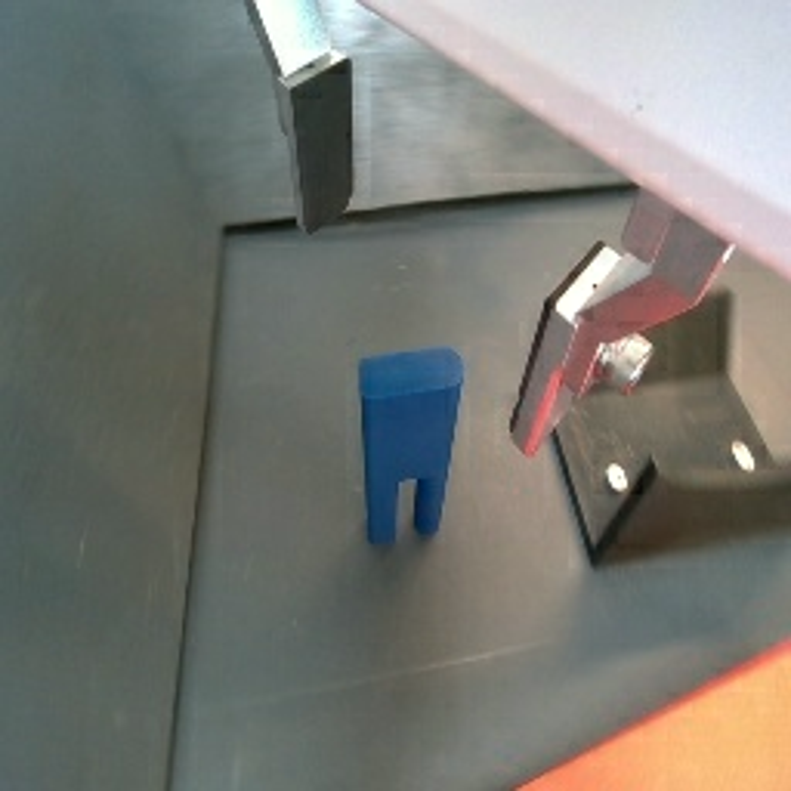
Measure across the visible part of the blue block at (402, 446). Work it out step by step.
Actual size: about 3.6 cm
Edge pixels: (366, 446), (449, 446)
Size in the image = 449 - 366 = 83 px
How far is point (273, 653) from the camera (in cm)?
23.3
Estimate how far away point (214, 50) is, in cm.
34.4
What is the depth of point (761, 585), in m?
0.247
